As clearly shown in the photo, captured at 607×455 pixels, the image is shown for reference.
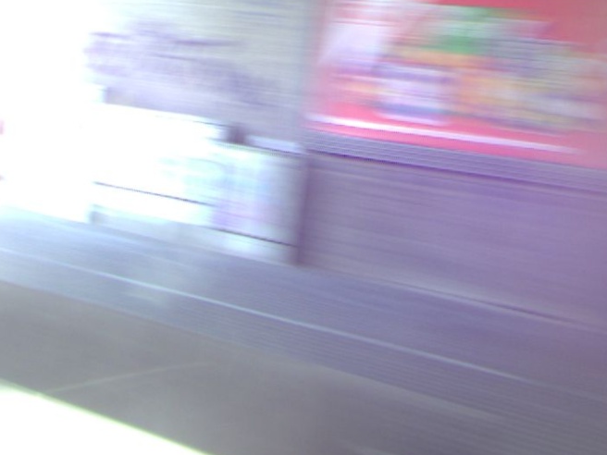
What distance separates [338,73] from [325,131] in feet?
1.88

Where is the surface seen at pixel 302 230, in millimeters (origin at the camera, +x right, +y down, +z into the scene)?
(-24, 29, 9211)

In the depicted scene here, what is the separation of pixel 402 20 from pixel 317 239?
2213 millimetres

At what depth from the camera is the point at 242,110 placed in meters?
9.61

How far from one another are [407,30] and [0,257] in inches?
167

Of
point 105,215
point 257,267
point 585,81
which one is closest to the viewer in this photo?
point 585,81

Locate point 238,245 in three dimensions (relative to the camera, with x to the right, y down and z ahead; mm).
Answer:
(-666, 171, 9171)

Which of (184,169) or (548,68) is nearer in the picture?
(548,68)

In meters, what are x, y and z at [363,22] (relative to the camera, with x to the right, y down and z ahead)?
(0.58, -1.93, 8.90)

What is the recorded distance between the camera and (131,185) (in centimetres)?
969

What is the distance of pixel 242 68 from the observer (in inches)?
377

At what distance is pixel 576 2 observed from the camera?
8038 mm

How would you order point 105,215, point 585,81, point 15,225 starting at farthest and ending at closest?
point 105,215, point 15,225, point 585,81

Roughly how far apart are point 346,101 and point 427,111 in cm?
81

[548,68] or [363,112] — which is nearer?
[548,68]

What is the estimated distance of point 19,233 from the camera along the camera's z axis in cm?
868

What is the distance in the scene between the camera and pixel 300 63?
9303 millimetres

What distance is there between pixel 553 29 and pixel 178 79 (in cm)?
403

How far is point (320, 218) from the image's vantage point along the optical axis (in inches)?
361

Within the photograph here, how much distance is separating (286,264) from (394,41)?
2.34 meters

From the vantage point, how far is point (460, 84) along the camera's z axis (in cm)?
851

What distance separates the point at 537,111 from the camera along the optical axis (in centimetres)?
821

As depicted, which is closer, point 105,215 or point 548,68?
point 548,68
